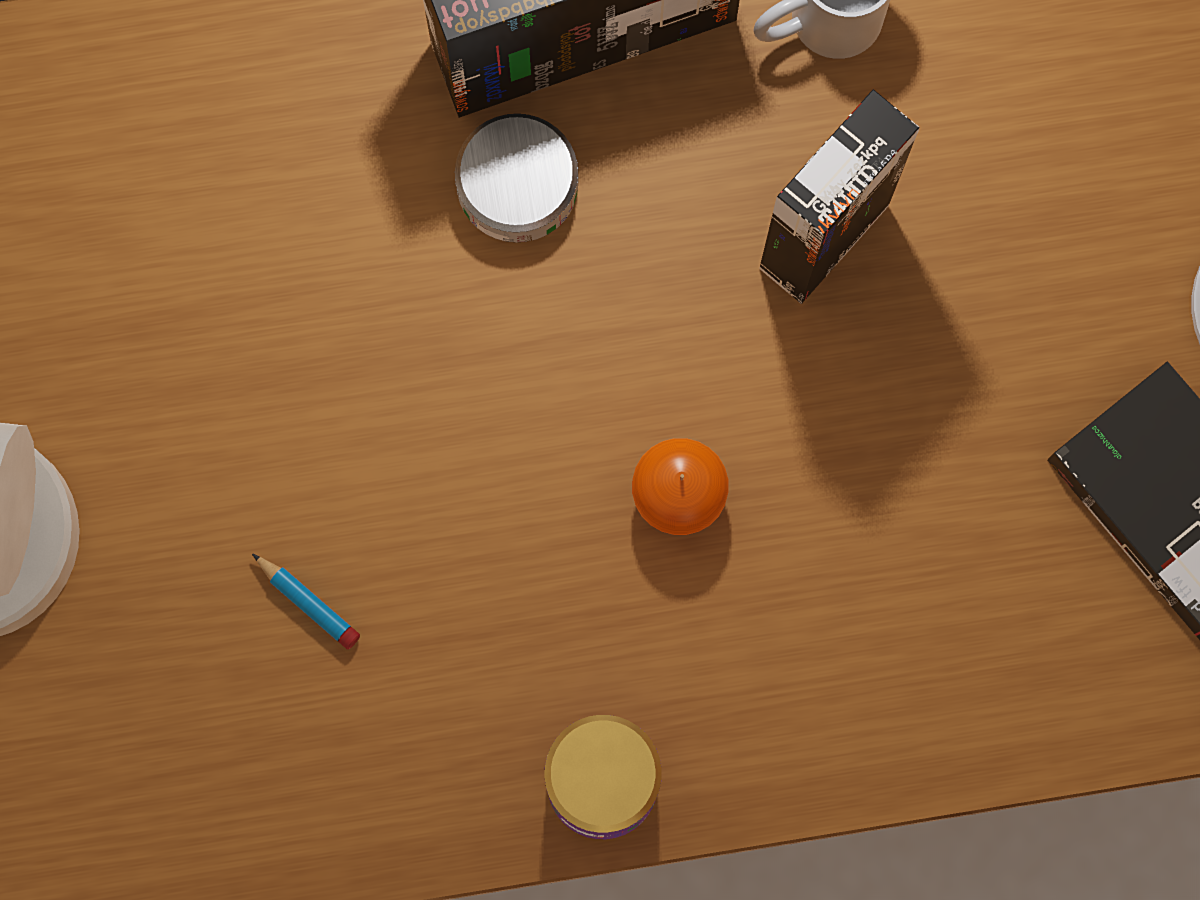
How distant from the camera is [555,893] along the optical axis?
260.5cm

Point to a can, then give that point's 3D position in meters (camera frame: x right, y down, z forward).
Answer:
(602, 776), at (0.002, 0.205, 1.642)

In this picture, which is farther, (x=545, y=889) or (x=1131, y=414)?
(x=545, y=889)

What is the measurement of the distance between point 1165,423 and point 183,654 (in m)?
0.683

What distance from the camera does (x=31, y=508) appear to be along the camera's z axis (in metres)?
1.681

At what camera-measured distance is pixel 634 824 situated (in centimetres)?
165.7

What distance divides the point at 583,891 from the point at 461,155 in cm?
103.6

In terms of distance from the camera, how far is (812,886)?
8.553ft

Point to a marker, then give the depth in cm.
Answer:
(309,603), 175.9 cm

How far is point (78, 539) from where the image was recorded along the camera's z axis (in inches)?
69.89

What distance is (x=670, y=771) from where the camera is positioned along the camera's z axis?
68.98 inches

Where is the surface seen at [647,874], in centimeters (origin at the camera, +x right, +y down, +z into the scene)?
(4.7, 42.4, 260.9)

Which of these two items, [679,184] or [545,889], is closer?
[679,184]

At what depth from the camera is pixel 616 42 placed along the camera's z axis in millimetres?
1803

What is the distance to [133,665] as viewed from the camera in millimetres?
1765

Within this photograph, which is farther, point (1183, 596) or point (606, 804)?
point (1183, 596)

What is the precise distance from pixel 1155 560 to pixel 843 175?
34.7 cm

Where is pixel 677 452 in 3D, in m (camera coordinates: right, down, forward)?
(0.052, 0.002, 1.736)

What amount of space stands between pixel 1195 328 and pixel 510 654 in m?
0.523
